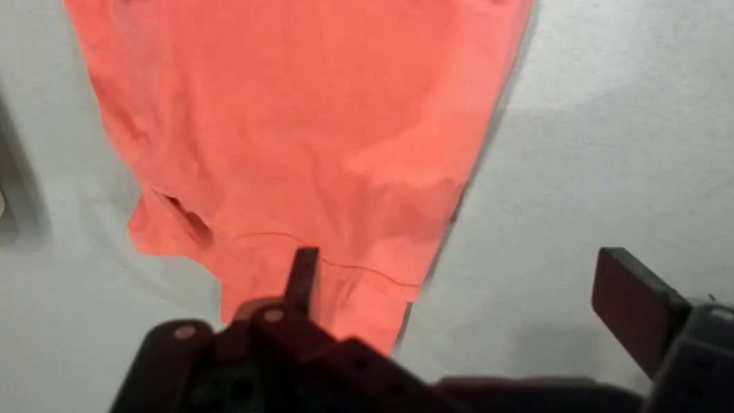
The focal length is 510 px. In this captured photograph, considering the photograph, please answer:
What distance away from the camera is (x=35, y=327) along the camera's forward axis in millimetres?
496

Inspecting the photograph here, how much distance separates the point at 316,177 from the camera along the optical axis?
1.096 ft

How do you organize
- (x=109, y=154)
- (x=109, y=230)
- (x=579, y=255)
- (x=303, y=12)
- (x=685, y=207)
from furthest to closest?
1. (x=109, y=230)
2. (x=109, y=154)
3. (x=579, y=255)
4. (x=685, y=207)
5. (x=303, y=12)

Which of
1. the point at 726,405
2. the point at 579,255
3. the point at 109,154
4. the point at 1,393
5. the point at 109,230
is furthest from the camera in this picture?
the point at 1,393

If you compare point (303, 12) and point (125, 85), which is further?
point (125, 85)

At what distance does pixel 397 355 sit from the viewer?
413 millimetres

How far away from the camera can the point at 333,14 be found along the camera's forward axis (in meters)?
0.275

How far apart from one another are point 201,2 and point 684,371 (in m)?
0.284

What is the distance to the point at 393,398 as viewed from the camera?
0.277 ft

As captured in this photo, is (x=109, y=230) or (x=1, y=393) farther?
(x=1, y=393)

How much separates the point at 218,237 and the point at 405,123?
0.556ft

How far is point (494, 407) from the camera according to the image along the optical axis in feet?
0.297

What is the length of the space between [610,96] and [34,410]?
0.653 m

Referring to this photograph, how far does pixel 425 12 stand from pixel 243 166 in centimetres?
15.4

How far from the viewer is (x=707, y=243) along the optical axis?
316mm

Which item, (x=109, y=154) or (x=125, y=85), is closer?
(x=125, y=85)

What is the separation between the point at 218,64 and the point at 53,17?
122mm

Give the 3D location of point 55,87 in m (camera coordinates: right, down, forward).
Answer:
(-0.218, -0.083, 0.351)

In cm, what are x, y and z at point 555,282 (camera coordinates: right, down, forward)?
(12.8, 5.2, 35.1)

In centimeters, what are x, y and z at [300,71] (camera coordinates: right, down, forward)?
(-3.9, -8.0, 29.7)

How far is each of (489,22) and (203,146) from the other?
193mm

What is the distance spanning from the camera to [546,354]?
38.4cm

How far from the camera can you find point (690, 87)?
272 mm
